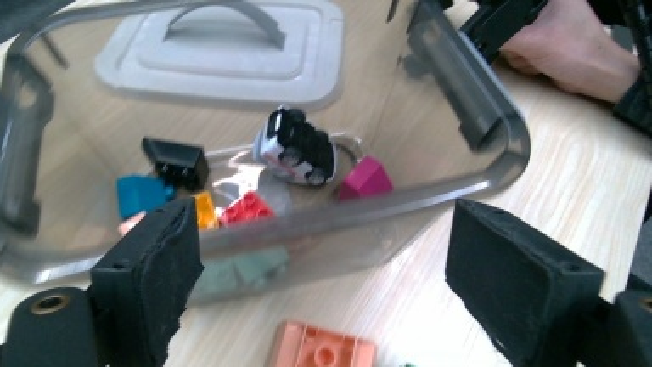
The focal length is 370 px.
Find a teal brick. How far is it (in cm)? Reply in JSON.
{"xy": [143, 194], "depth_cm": 26.1}
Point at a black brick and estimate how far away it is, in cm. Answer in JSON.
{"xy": [179, 162], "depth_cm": 27.1}
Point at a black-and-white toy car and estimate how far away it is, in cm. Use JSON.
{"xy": [297, 148], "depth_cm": 26.2}
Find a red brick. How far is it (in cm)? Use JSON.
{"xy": [245, 208], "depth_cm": 26.5}
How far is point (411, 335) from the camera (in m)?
0.246
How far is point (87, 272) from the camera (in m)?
0.133
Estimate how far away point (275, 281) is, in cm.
24.0
